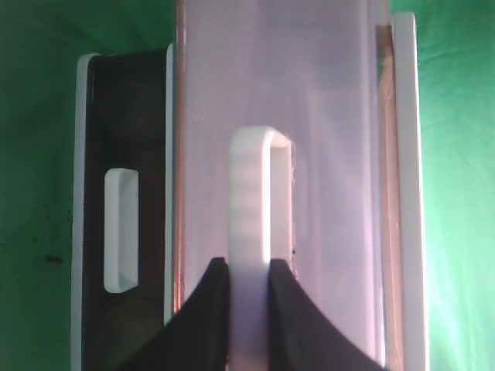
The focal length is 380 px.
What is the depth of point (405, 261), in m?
0.26
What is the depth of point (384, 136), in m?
0.27
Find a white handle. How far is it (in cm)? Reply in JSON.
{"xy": [121, 181], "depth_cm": 30.4}
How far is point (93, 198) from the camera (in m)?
0.34
